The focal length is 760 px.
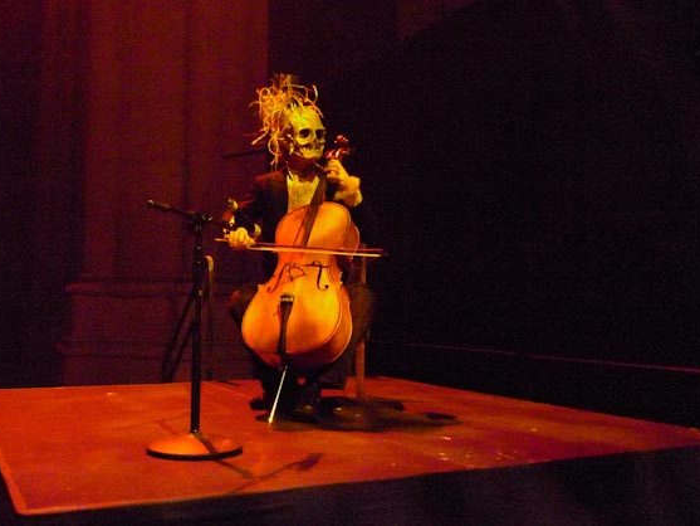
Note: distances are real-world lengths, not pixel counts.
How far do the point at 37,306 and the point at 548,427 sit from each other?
5.82 metres

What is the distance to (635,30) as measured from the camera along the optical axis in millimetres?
3464

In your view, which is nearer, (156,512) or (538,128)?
(156,512)

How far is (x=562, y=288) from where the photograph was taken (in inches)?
154

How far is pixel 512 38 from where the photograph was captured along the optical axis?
423cm

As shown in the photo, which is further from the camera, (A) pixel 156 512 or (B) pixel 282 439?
(B) pixel 282 439

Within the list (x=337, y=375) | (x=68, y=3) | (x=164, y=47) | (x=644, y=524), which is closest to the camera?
(x=644, y=524)

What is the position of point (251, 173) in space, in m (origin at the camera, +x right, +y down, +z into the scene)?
(-0.75, -0.69, 5.83)

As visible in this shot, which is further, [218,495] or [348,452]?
[348,452]

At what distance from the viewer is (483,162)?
14.7ft

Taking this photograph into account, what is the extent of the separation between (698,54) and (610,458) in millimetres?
1777

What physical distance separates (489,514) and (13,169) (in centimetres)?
662

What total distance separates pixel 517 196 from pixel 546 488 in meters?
2.15

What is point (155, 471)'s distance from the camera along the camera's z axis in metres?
2.25

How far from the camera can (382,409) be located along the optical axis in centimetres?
358

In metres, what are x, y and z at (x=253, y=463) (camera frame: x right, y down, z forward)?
(-0.30, 0.63, 2.38)

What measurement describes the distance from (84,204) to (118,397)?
7.28 feet

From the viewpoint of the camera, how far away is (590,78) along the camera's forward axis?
147 inches

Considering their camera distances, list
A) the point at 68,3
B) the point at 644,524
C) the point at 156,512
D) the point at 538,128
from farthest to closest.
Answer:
1. the point at 68,3
2. the point at 538,128
3. the point at 644,524
4. the point at 156,512

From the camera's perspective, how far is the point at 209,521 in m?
1.93

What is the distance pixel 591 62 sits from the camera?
372 centimetres

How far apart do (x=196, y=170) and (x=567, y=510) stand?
3.96m

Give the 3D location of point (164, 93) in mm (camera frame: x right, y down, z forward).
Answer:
(-1370, -1246, 5591)
